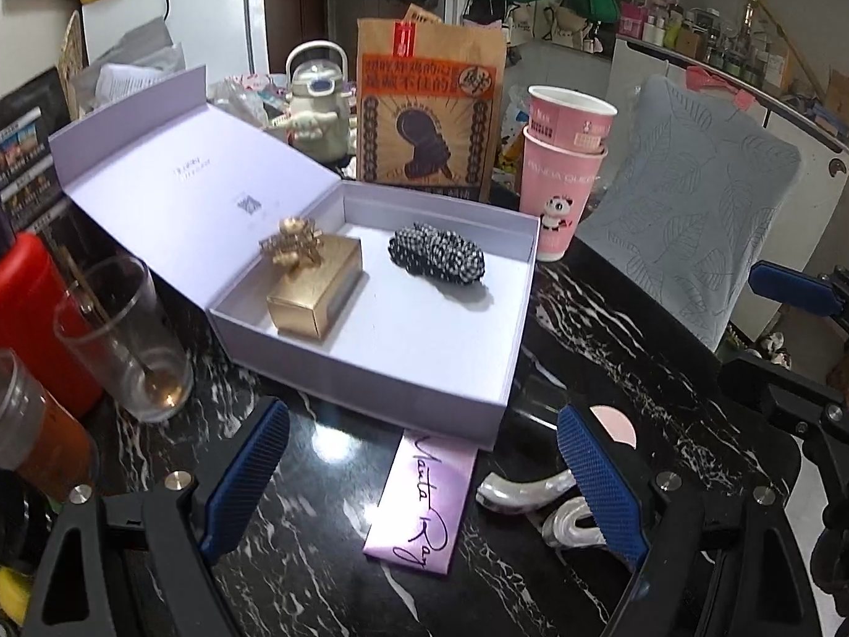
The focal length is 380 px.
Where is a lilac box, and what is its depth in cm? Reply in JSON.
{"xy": [186, 184], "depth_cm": 30.2}
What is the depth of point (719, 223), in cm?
63.2
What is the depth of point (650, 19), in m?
1.098
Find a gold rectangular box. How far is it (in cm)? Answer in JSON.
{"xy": [306, 301], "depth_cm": 28.7}
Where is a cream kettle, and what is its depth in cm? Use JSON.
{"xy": [316, 120], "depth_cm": 49.7}
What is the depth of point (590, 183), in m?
0.334
